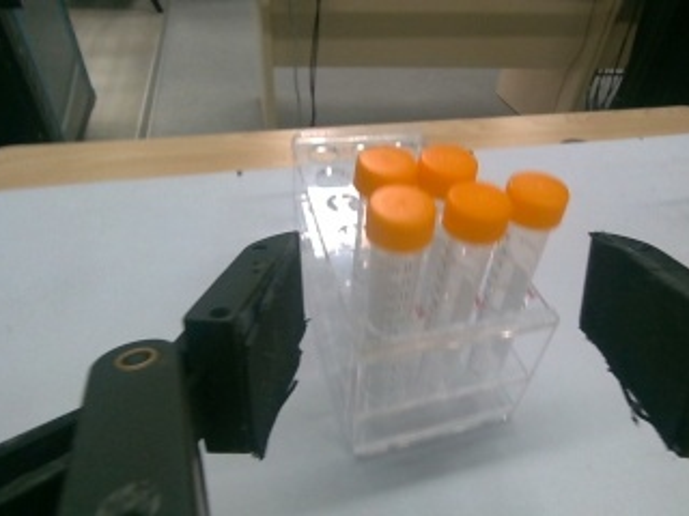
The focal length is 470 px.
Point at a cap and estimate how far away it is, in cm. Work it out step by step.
Position in the image: (476, 209)
Edges: (444, 212), (509, 212)
Span in the image = 509 - 444 = 65 px
True span: about 2.0 cm
Depth = focal length * true span / span in the image = 470 * 2.0 / 65 = 14.5 cm
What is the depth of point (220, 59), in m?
2.333
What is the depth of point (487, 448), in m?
0.212
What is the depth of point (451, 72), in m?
2.513
